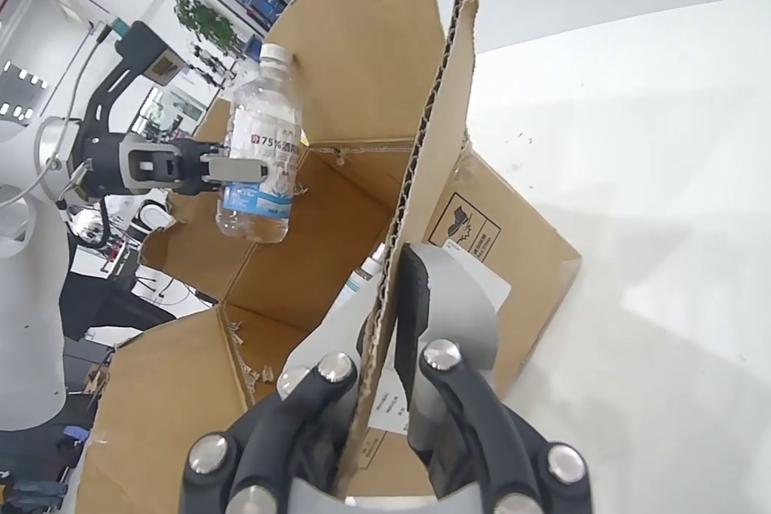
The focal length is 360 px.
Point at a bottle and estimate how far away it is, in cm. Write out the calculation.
Pixel: (266, 112)
Opposite edges: (250, 240), (275, 45)
Apparent span = sqrt((275 - 250)**2 + (240 - 45)**2) = 197 px
True span ~ 17.6 cm
Depth = focal length * true span / apparent span = 360 * 17.6 / 197 = 32.2 cm
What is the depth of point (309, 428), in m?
0.075
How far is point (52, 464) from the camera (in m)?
3.738
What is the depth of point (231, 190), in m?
0.325
